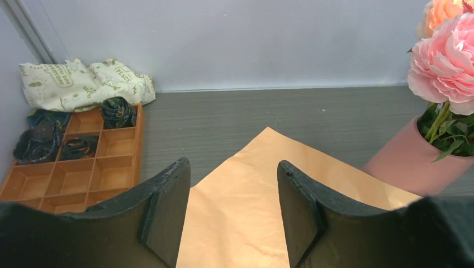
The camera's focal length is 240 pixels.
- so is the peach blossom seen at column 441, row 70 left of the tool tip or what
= No
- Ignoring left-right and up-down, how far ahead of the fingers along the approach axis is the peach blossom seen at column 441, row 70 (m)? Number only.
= 0.071
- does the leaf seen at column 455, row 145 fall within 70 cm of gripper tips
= Yes
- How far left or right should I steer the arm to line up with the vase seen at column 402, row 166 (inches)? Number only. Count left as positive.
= -9.8
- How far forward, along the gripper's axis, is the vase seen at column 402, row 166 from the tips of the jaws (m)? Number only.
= 0.112
